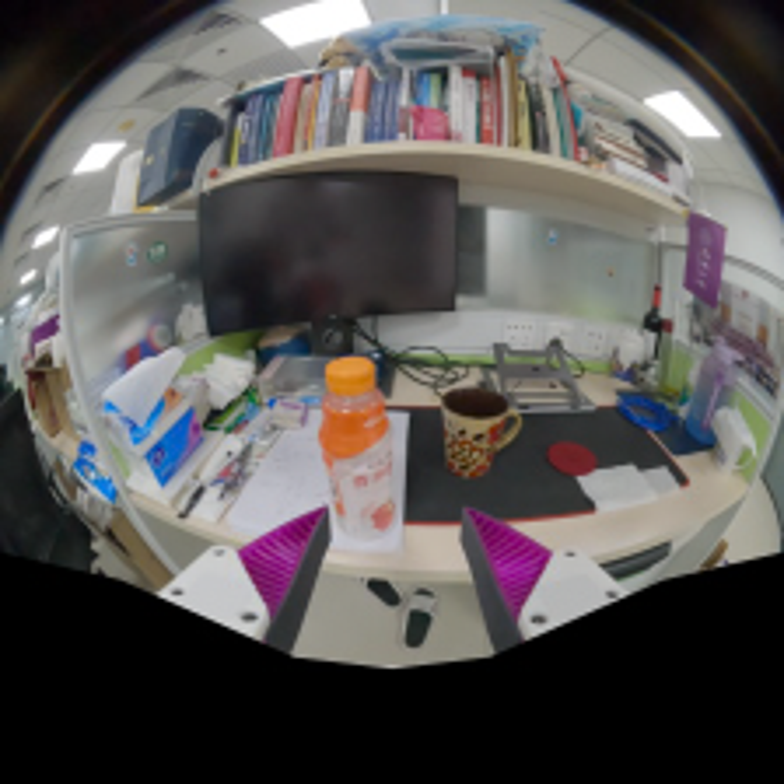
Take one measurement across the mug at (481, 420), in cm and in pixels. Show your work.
Real size ≈ 11.7 cm
Edges: (481, 390), (481, 474)
Apparent size = 474 - 390 = 84 px
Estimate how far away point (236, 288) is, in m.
0.547
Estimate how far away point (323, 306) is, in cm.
61.5
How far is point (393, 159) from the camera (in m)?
0.434
